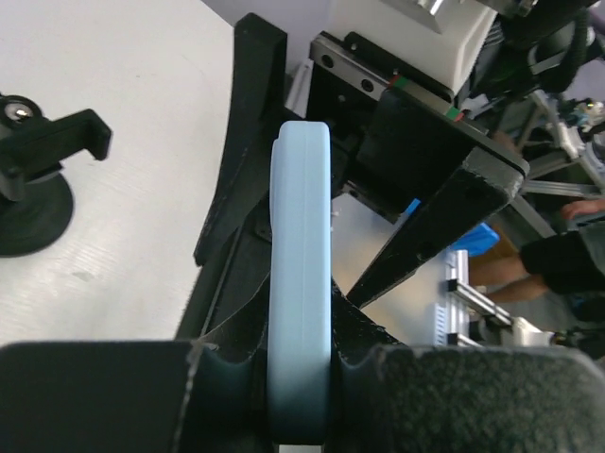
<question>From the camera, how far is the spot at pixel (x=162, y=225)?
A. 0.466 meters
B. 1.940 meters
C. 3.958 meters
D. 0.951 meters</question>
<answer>A</answer>
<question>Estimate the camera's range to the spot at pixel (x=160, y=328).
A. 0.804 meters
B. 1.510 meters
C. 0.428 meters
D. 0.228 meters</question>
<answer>C</answer>
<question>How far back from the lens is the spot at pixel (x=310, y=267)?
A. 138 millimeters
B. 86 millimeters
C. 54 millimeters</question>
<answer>B</answer>
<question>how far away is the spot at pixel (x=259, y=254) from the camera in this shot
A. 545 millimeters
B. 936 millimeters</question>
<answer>A</answer>
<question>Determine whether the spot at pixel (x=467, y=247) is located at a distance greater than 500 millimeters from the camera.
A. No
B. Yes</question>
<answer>B</answer>
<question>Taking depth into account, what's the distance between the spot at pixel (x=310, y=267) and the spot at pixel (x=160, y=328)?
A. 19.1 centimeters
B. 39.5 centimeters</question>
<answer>B</answer>
